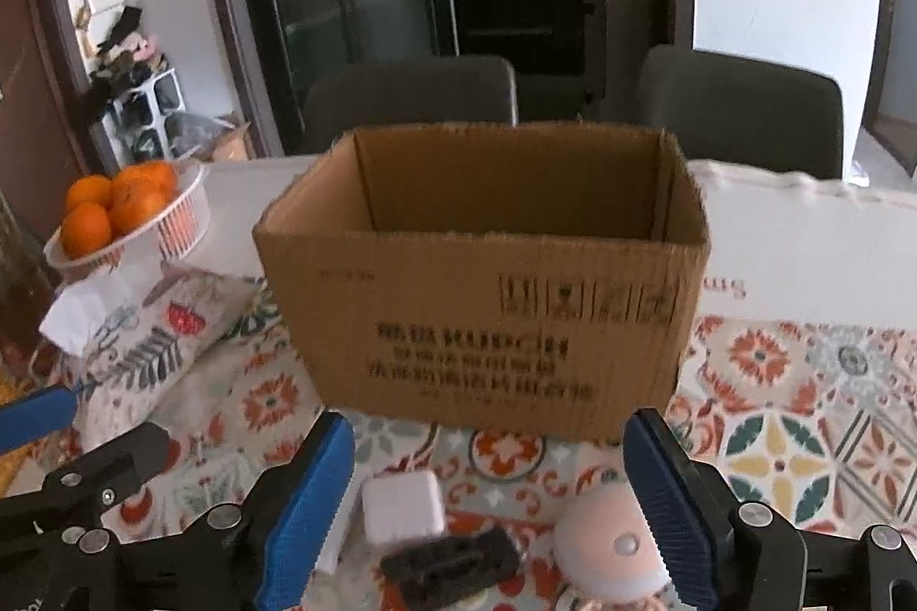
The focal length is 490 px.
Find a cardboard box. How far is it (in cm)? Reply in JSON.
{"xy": [472, 277], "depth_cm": 21.9}
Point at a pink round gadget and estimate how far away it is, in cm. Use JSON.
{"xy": [604, 548], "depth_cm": 21.0}
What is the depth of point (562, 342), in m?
0.234
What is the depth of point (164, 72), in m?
1.435
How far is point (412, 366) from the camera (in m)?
0.272
